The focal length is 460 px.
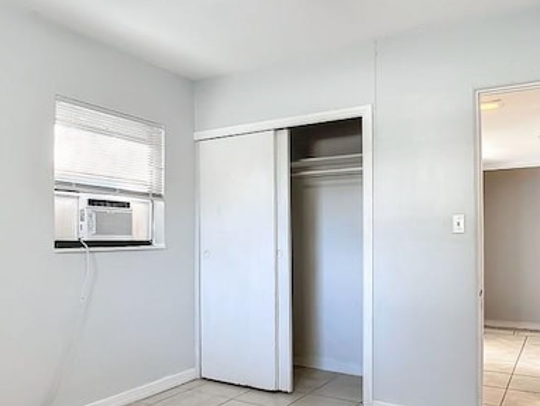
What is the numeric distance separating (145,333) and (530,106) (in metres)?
3.75

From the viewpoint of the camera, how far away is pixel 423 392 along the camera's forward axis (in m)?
2.93

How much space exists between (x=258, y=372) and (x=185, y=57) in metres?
2.48

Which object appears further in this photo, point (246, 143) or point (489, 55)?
point (246, 143)

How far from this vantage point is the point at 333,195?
4.28 meters

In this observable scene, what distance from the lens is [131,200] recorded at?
347 cm

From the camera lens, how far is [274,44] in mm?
3342

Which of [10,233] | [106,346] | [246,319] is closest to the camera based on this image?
[10,233]

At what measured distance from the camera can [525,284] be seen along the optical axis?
6599 mm

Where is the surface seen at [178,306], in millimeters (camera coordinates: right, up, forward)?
(-759, -861, 3761)

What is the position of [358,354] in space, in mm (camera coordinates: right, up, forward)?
(795, -1363, 4067)

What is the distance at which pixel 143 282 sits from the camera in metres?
3.45

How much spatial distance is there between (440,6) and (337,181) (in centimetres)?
175

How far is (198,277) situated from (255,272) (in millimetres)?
574

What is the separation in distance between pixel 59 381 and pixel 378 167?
2503mm

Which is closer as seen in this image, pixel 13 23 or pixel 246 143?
pixel 13 23

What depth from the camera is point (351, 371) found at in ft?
13.3

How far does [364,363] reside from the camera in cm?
313

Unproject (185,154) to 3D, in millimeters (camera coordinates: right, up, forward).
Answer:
(-714, 398, 3956)

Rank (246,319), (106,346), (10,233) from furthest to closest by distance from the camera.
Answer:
(246,319) → (106,346) → (10,233)

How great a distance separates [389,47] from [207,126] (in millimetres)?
1572

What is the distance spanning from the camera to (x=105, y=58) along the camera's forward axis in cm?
330

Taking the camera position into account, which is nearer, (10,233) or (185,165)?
(10,233)
